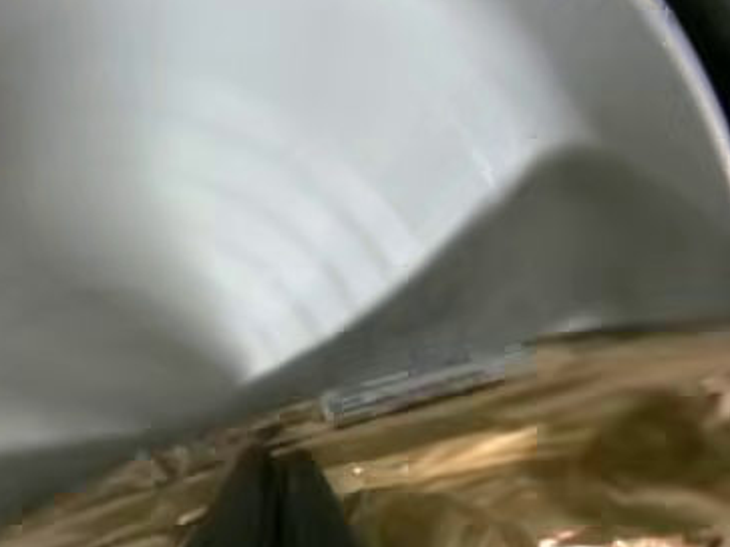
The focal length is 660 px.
> Right or left: which way would the gold-brown wrapper @ x=602, y=467 need to move to be horizontally centred in the frame?
left
> In the frame, are the jaws right or left of the plate @ x=141, y=145?
right
> To bring the plate @ x=141, y=145 over to the gold-brown wrapper @ x=602, y=467, does the robot need to move it down or up in the image?
down
> Is the gripper's fingertip position past the plate @ x=141, y=145 after moving 2in forward?
Yes
